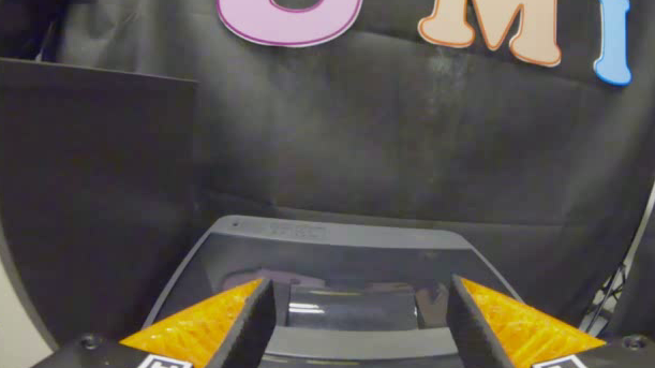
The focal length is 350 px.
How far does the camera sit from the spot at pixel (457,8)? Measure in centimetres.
51.6
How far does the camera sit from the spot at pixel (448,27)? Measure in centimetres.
53.1
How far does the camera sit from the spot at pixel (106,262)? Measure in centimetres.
21.6
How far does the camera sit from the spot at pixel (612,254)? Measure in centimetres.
73.6
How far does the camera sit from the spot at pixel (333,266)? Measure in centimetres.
41.4
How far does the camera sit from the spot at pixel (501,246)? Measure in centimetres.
69.0
